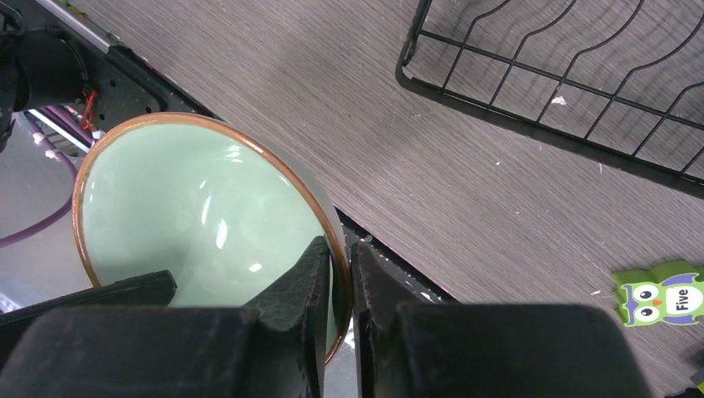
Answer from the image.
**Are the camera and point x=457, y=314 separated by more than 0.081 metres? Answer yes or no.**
no

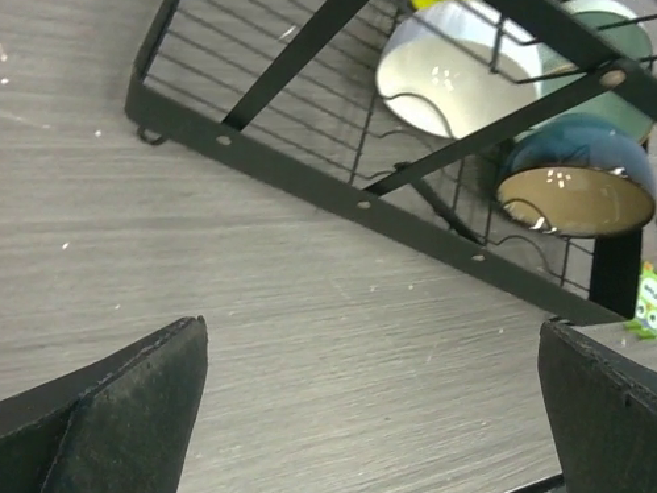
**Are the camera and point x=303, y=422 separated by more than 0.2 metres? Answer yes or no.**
yes

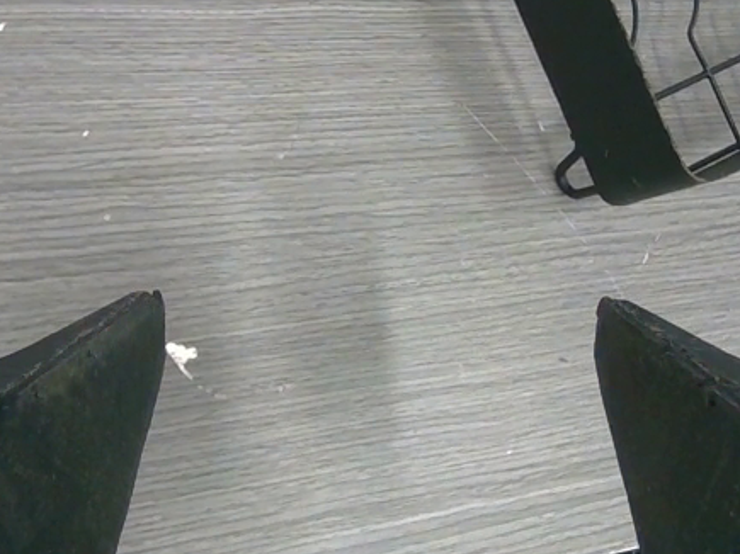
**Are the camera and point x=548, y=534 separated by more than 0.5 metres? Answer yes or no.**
no

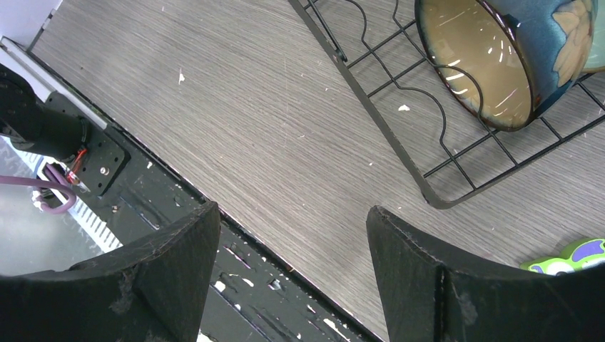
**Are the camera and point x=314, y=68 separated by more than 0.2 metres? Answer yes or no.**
yes

